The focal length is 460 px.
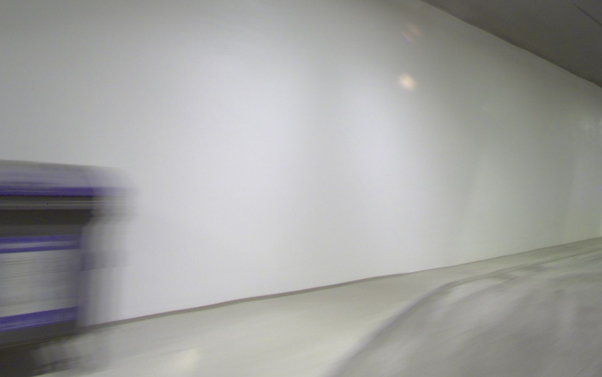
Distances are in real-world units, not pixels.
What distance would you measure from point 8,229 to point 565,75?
12.6m

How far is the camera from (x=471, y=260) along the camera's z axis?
28.6 feet

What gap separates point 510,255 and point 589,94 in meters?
6.31

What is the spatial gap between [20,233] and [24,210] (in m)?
0.14

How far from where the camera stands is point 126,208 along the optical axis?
450 cm

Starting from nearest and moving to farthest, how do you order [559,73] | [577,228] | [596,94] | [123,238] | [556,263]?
[123,238] < [556,263] < [559,73] < [577,228] < [596,94]

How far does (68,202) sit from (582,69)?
12.8 metres

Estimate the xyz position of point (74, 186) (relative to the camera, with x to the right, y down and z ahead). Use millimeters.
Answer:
(-1576, -15, 3152)

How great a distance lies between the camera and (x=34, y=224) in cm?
296

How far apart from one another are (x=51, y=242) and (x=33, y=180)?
42cm

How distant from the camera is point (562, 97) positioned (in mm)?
11549

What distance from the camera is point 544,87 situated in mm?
10770

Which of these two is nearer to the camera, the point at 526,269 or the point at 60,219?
the point at 60,219

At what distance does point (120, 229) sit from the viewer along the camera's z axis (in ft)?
14.6

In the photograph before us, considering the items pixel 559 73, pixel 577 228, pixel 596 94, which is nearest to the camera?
pixel 559 73

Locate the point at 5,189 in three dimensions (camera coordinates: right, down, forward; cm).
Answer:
(-189, 1, 289)

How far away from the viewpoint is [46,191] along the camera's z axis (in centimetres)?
304

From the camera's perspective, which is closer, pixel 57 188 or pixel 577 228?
pixel 57 188

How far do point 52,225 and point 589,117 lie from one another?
14.0 m

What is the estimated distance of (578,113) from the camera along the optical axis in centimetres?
1231

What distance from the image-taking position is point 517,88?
984 cm

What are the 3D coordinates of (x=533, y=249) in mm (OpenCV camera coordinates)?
(5232, 1310, 10443)

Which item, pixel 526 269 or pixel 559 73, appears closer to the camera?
pixel 526 269
